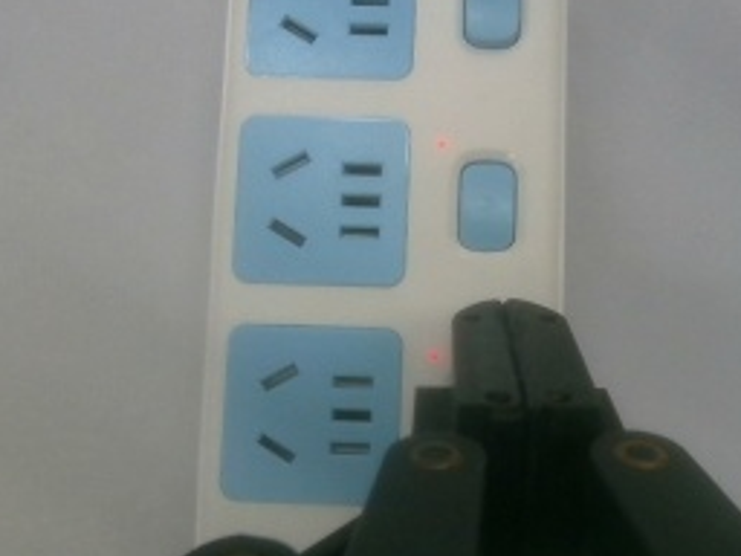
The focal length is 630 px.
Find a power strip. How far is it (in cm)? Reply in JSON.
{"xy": [392, 186], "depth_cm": 12.5}
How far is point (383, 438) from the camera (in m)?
0.121
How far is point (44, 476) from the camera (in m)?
0.149
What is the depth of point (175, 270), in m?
0.153
